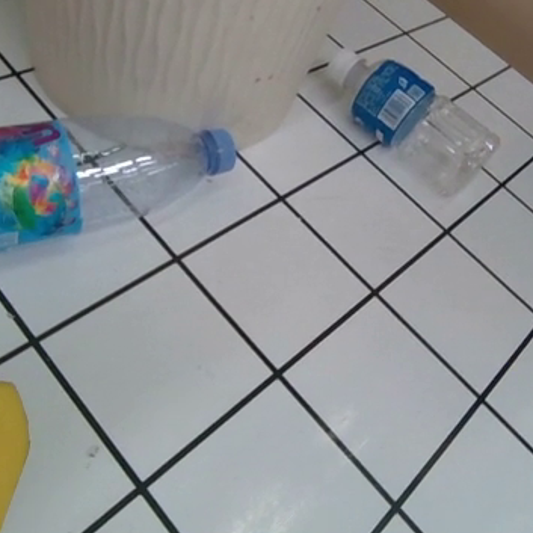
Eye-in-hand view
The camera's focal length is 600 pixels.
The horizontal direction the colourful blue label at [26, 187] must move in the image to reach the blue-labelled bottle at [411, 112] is right.
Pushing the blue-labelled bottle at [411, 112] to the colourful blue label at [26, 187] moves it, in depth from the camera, closer
